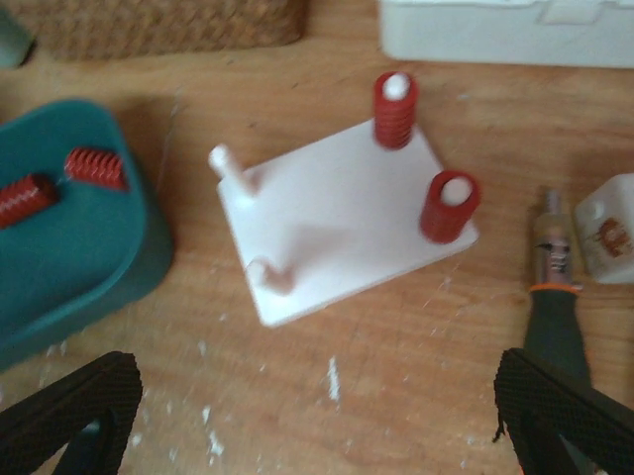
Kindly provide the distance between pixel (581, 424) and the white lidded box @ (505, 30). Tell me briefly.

It's about 300 millimeters.

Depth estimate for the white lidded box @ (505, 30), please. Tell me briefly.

281 millimeters, roughly.

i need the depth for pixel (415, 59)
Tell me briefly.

Maybe 326 millimeters.

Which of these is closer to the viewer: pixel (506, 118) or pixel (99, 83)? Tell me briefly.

Pixel (506, 118) is nearer the lens.

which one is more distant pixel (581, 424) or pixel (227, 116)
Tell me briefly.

The more distant is pixel (227, 116).

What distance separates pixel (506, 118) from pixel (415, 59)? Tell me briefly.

About 90 millimeters.

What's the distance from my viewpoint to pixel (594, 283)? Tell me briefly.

The camera is 255 millimeters from pixel (594, 283).

